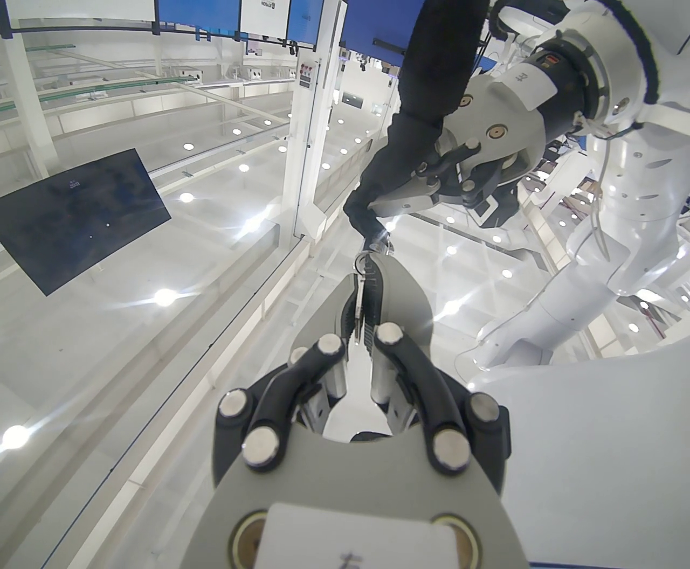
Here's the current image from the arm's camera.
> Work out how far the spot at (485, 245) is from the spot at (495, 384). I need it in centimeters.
695.0
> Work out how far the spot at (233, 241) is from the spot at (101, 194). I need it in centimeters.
187.1
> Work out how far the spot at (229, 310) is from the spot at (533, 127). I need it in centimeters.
459.5
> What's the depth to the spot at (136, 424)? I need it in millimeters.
3021
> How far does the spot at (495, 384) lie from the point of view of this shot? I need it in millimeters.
374
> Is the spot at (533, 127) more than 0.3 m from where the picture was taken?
no
